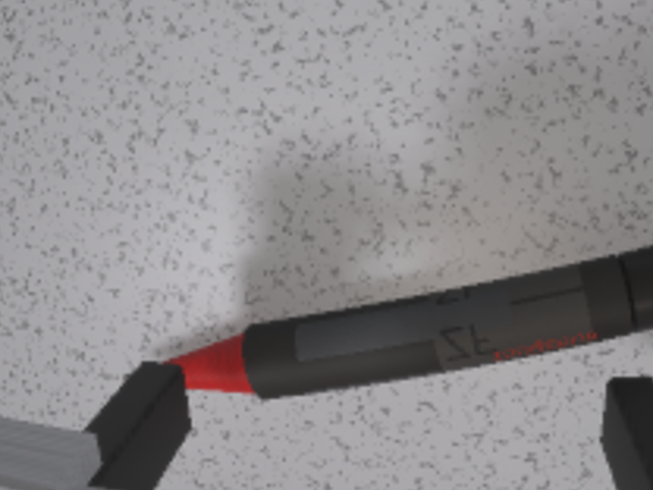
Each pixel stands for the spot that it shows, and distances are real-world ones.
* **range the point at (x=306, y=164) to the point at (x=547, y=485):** 9.4cm
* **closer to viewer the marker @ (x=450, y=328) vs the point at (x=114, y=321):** the marker @ (x=450, y=328)
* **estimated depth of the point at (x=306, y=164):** 14.7cm
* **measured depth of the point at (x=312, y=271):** 15.4cm
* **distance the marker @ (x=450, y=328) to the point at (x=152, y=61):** 8.3cm
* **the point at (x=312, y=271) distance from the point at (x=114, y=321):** 5.3cm
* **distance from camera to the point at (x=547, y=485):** 15.9cm
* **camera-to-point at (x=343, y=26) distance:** 13.7cm
